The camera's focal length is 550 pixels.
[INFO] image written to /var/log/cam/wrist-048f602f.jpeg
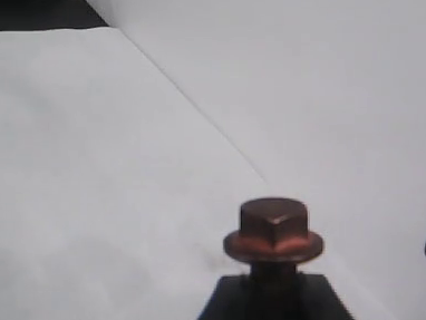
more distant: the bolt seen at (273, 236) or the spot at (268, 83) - The spot at (268, 83).
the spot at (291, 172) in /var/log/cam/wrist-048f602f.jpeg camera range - 0.701m.
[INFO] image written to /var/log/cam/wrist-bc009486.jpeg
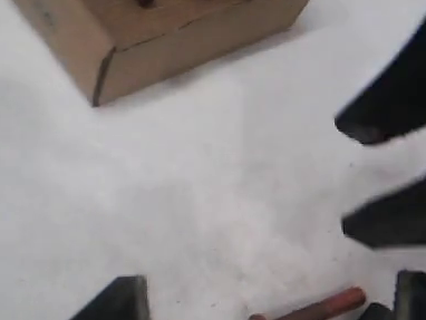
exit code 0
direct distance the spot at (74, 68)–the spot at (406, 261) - 0.207m.
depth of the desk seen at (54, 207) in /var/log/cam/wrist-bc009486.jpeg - 0.256m.
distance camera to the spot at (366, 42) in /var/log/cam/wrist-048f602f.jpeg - 0.620m.
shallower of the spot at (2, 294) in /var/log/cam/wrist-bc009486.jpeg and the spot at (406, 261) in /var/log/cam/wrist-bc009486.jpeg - The spot at (2, 294) in /var/log/cam/wrist-bc009486.jpeg.
